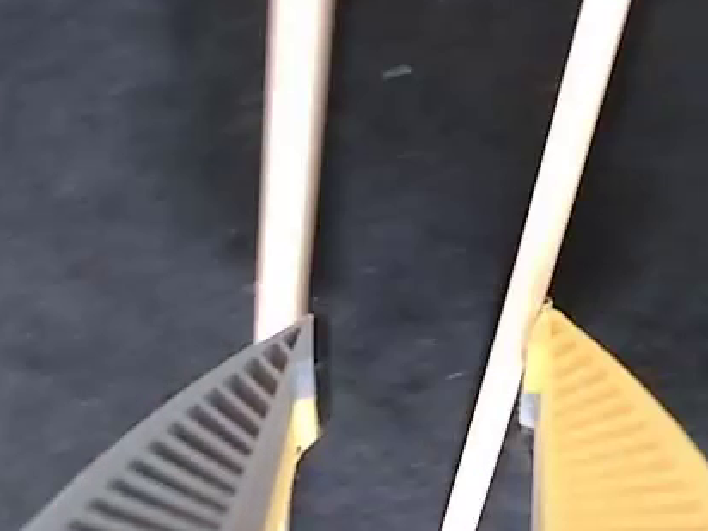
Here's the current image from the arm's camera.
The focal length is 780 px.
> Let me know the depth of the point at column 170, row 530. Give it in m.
I'd estimate 0.085 m.
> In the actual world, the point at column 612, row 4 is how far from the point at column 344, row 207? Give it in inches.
Looks like 2.0 in.
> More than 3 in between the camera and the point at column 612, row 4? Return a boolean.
True
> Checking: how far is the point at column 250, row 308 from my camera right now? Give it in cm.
Somewhere near 13.7 cm.
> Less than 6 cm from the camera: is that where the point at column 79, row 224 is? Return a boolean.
False
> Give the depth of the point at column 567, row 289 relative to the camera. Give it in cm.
12.6 cm.
